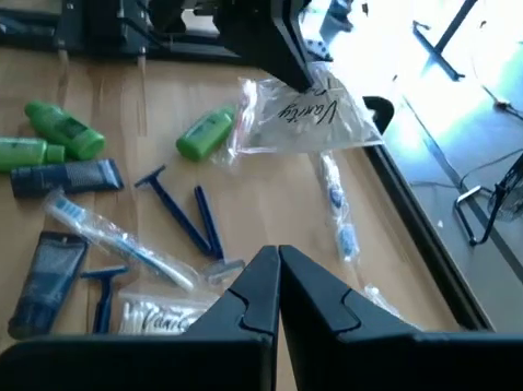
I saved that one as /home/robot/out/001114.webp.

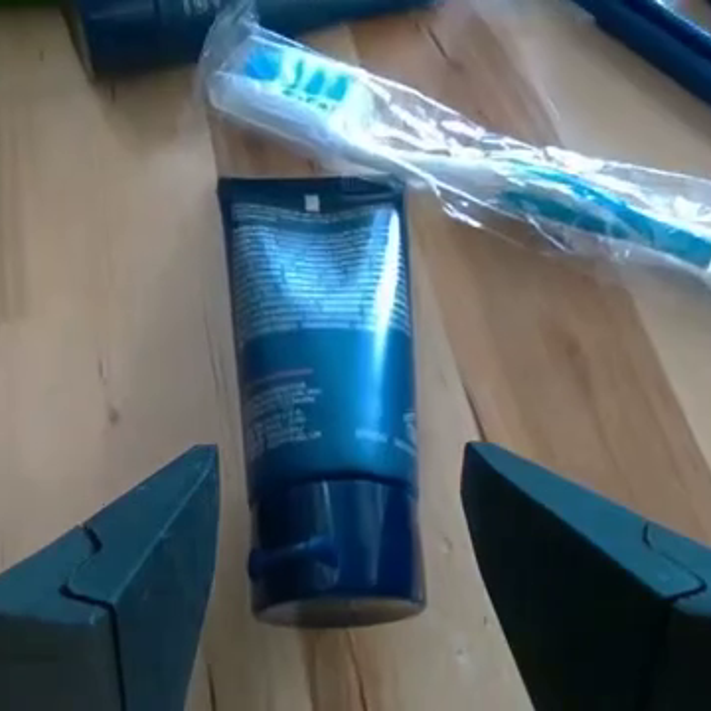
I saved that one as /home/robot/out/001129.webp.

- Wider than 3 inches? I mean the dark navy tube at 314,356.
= No
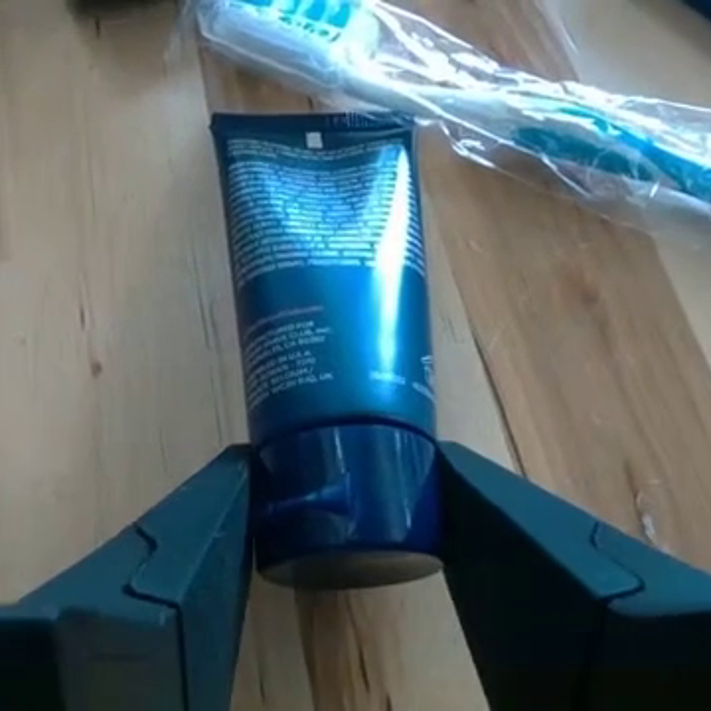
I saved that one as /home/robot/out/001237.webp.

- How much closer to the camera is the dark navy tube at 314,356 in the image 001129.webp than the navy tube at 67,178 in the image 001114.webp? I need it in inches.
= 9.4
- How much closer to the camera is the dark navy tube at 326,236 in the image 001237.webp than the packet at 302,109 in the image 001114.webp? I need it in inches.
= 5.8
